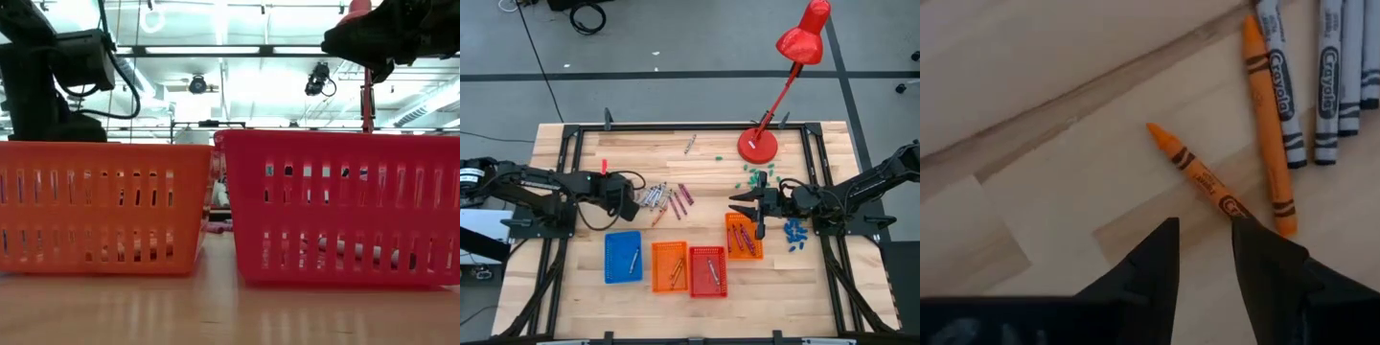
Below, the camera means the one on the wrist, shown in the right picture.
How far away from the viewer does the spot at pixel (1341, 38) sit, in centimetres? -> 12.6 centimetres.
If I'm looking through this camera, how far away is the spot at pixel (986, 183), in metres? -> 0.140 metres.
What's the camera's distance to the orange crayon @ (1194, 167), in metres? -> 0.131 metres.
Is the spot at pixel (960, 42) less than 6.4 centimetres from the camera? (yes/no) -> No.
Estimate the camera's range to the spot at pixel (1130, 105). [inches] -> 5.3 inches.
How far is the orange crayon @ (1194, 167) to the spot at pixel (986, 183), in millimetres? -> 89 millimetres.
